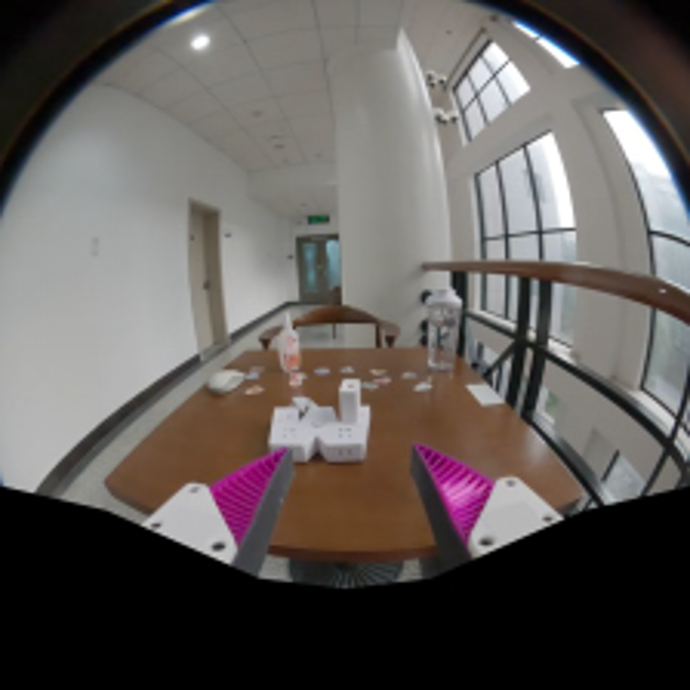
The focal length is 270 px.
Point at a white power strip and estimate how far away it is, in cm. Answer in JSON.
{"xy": [306, 429], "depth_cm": 37.6}
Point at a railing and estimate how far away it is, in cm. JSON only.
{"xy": [515, 392], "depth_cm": 67.8}
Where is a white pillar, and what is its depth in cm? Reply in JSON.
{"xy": [392, 177], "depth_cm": 148.8}
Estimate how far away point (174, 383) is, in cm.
251.6
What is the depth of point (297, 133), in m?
3.040
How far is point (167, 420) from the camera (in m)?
0.438
